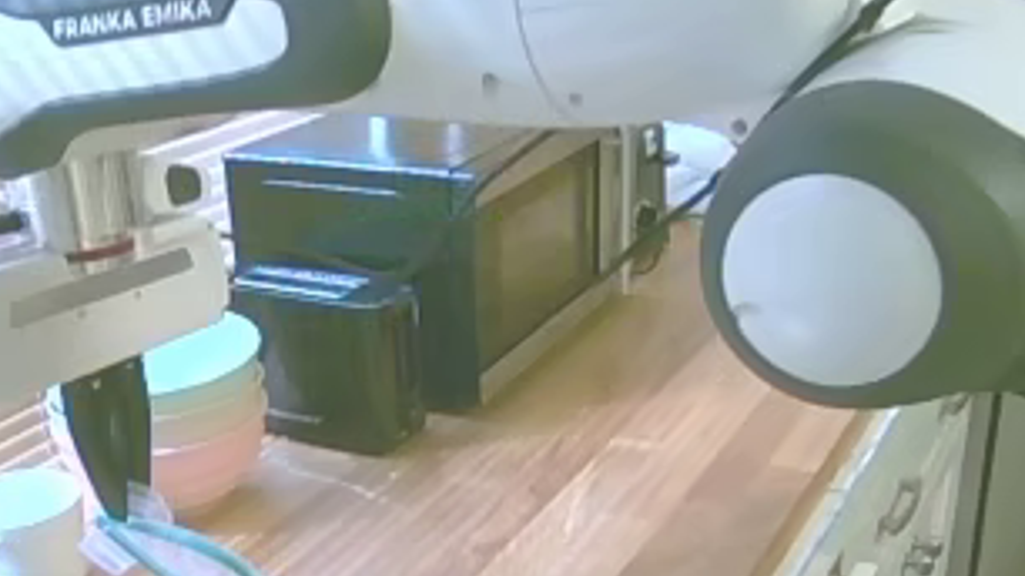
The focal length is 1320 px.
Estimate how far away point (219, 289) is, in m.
0.83
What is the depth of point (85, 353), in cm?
75.4
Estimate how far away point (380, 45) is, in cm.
49.2
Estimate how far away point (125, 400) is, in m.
0.79
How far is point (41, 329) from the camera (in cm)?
72.8
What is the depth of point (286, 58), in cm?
50.3
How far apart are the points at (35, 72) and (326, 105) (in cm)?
13.2
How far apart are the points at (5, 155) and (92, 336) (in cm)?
17.9
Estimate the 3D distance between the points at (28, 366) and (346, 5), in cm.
32.1
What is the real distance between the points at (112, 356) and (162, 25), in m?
0.29
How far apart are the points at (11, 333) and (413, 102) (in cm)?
29.8
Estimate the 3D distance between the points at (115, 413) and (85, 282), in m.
0.08
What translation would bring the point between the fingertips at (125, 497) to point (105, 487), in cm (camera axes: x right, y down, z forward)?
-1.0, -0.6, -0.9
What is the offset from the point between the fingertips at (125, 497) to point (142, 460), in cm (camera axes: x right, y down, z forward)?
1.2, -2.3, -0.9
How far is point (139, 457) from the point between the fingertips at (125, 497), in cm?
2.9
